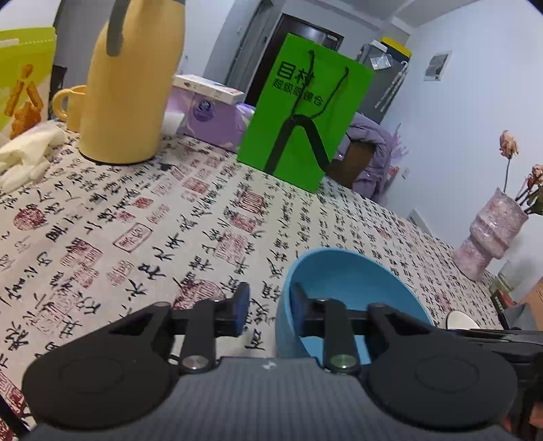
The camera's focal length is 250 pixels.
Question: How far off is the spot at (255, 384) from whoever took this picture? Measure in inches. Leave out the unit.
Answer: 2.0

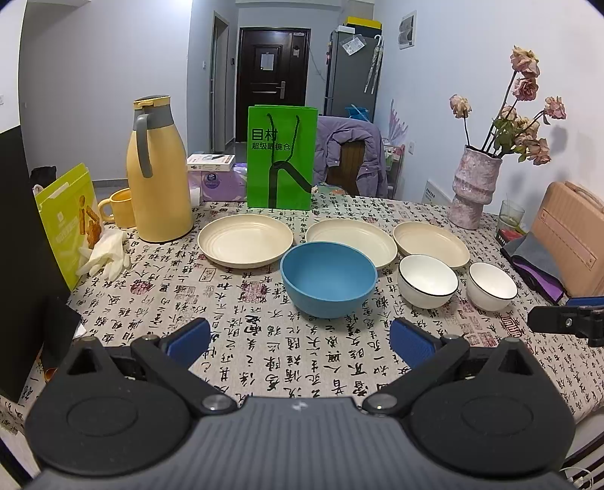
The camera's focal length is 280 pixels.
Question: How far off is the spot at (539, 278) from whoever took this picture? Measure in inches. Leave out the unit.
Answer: 20.1

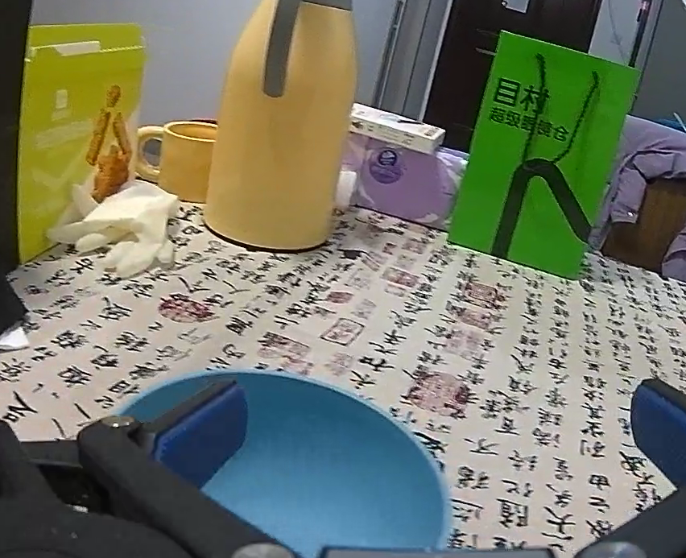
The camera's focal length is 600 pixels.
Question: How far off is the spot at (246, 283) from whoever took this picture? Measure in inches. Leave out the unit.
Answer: 22.1

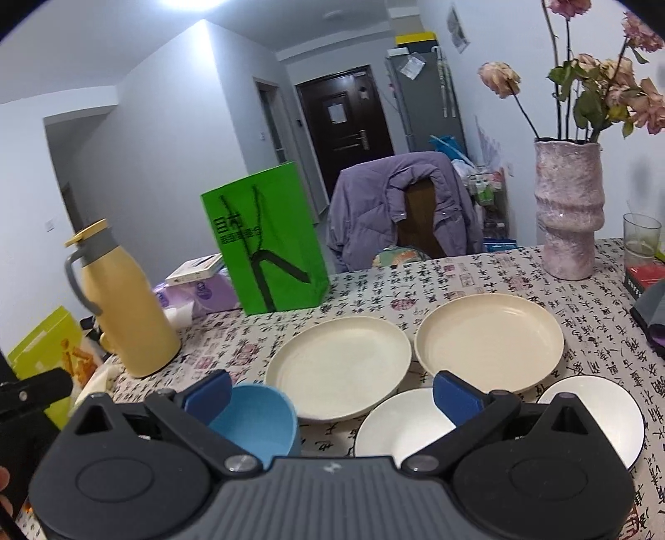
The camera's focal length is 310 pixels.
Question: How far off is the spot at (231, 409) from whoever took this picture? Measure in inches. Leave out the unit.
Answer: 13.1

